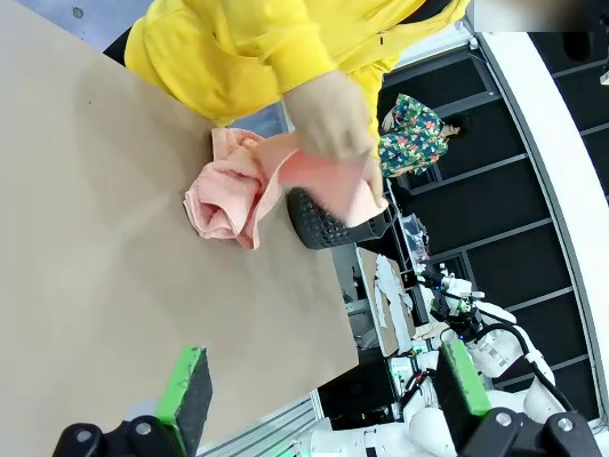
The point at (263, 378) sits 2.3 feet from the camera.
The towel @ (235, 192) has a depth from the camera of 2.5 feet.
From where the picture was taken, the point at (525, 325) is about 13.4 feet away.
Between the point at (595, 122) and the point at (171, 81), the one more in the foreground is the point at (171, 81).
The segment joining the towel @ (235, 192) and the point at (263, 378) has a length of 1.1 feet.
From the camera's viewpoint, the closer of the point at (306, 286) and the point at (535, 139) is the point at (306, 286).
